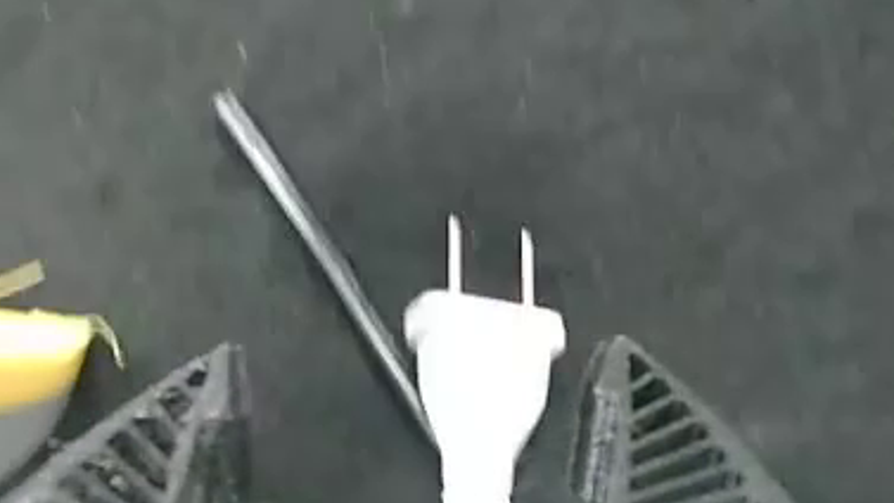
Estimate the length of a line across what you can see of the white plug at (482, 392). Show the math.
Actual span ≈ 2.0 cm
Edge pixels: (424, 404), (547, 380)
Apparent span = sqrt((547 - 424)^2 + (404 - 380)^2) = 125 px
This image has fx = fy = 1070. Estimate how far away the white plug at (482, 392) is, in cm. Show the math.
Distance from the camera = focal length * actual span / apparent span = 1070 * 2.0 / 125 = 17.1 cm
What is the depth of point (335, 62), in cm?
20.2
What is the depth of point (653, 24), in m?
0.19
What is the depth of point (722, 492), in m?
0.10
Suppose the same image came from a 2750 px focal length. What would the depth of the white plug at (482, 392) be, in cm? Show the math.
Distance from the camera = focal length * actual span / apparent span = 2750 * 2.0 / 125 = 44.0 cm
